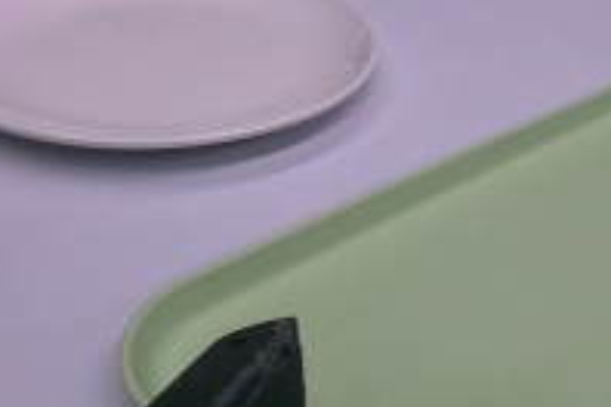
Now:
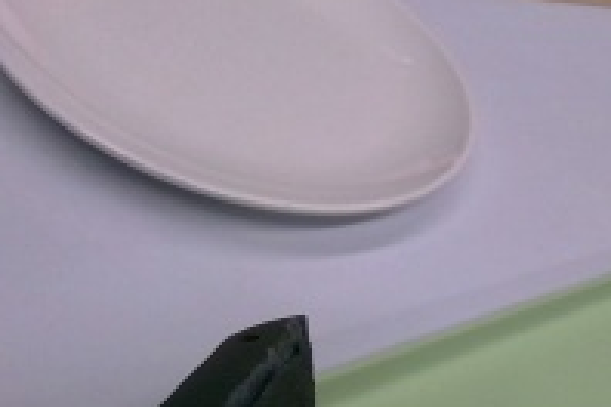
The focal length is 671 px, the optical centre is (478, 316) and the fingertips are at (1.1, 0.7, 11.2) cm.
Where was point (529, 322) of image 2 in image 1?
[466, 175]
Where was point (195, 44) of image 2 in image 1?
[113, 54]
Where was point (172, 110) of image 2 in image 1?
[105, 103]
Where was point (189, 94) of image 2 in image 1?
[117, 88]
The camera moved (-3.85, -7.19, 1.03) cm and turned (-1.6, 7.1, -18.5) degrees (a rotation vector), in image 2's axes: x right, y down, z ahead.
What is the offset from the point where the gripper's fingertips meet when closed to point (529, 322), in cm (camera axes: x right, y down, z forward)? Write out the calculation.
In image 1: (466, 175)
Lens distortion: small
Corrected for the turn = (466, 175) rotated by (1.6, -7.1, 18.5) degrees = (433, 145)
Shift in y = 145 - 322 = -177 px
Pixels from centre = 145 - 316 = -171 px
Depth = (focal length · move down - pixels from centre · move ahead) / shift = (671 · (-7.19) - (-171) · 1.03) / (-177) = (-4824.49 - (-176.13)) / (-177) = -4648.36 / (-177) = 26.3 cm
Right of the camera = (x - centre x) · depth / focal length = (529 - 478) · 26.3 / 671 = 2.0 cm
Down from the camera = (y - centre y) · depth / focal length = (322 - 316) · 26.3 / 671 = 0.2 cm
Offset = (right, down, depth) - fingertips = (2.0, 0.2, 26.3) - (1.1, 0.7, 11.2) = (0.9, -0.5, 15.1) cm
If I closed now, would that point be between the fingertips? no
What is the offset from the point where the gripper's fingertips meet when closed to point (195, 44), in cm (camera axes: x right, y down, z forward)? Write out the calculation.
In image 1: (113, 54)
Lens distortion: small
Corrected for the turn = (113, 54) rotated by (1.6, -7.1, 18.5) degrees = (110, -113)
Shift in y = -113 - 44 = -157 px
Pixels from centre = -113 - 316 = -429 px
Depth = (focal length · move down - pixels from centre · move ahead) / shift = (671 · (-7.19) - (-429) · 1.03) / (-157) = (-4824.49 - (-441.87)) / (-157) = -4382.62 / (-157) = 27.9 cm
Right of the camera ≈ -11.9 cm
Down from the camera ≈ -11.4 cm
Offset = (right, down, depth) - fingertips = (-11.9, -11.4, 27.9) - (1.1, 0.7, 11.2) = (-13.0, -12.1, 16.7) cm
If I closed now, would that point be between the fingertips? no
